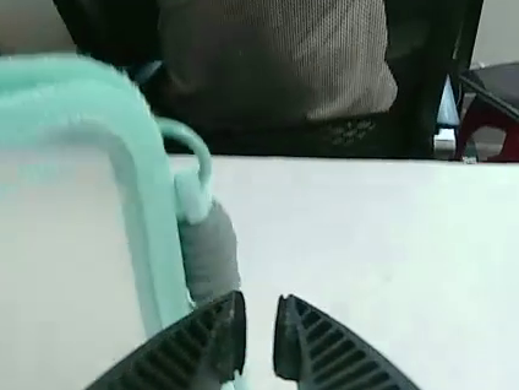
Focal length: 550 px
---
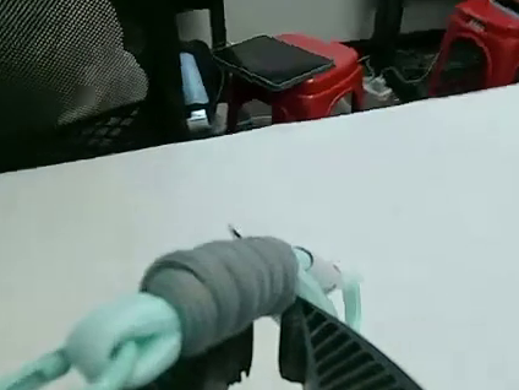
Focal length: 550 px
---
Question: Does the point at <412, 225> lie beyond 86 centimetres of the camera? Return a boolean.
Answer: false

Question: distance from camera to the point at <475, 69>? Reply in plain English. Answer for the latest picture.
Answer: The point at <475, 69> sits 154.8 centimetres from the camera.

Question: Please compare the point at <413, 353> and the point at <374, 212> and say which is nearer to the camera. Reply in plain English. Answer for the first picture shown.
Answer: Of the point at <413, 353> and the point at <374, 212>, nearest the camera position is the point at <413, 353>.

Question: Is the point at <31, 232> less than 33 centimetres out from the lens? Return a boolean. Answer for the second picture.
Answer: false

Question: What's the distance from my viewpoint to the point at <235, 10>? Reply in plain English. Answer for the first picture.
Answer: The camera sees the point at <235, 10> at a depth of 59.4 centimetres.

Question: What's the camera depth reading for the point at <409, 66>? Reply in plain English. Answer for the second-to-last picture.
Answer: Measured from the camera, the point at <409, 66> is 65.5 centimetres away.

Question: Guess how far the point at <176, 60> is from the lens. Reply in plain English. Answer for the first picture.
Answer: The point at <176, 60> is at a depth of 65.1 centimetres.

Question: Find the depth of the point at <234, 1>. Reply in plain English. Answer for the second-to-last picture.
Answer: The image puts the point at <234, 1> at a depth of 59.0 centimetres.

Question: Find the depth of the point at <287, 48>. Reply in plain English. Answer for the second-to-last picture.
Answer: The depth of the point at <287, 48> is 61.0 centimetres.

